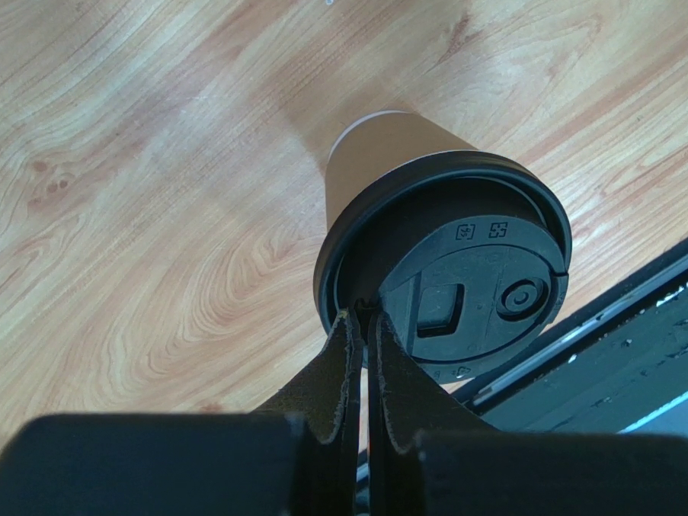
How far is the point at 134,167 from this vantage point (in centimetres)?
23.2

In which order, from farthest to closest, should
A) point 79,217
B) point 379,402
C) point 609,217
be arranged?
point 609,217 > point 79,217 > point 379,402

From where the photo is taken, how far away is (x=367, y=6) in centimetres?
21.0

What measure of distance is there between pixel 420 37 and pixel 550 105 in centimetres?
7.9

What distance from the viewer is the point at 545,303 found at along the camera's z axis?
0.163 metres

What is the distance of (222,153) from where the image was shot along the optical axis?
0.770 ft

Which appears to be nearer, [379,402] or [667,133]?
[379,402]

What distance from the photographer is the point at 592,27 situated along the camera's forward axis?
22.8 cm

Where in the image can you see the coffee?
[384,152]

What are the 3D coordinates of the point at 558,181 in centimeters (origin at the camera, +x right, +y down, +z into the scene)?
(12.1, -4.3, 27.2)

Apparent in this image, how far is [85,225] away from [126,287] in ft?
0.131

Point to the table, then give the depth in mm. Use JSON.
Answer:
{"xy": [104, 152], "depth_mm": 226}

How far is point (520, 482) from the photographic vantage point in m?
0.030

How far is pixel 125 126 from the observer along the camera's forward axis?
0.222 m

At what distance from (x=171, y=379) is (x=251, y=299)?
76 mm

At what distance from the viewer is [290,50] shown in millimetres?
215

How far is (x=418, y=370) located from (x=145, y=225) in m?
0.193

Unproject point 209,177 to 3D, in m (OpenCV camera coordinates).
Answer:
(-0.064, -0.039, 0.240)

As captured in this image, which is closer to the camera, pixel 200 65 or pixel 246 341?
pixel 200 65
